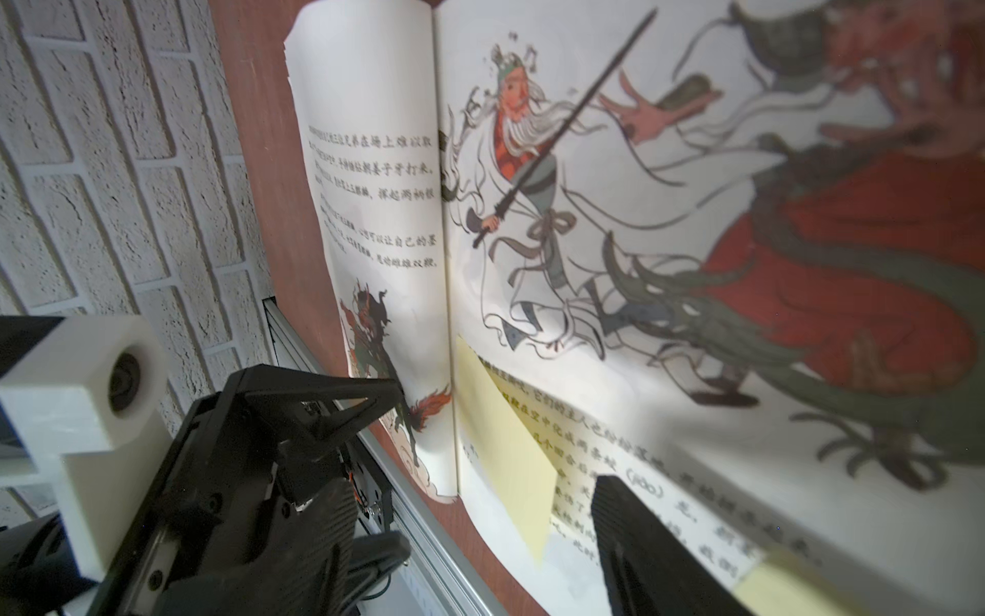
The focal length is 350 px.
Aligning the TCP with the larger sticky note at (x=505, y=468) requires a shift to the right.
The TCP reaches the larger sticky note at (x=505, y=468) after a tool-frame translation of 1.2 cm right, 4.8 cm down and 4.9 cm forward.
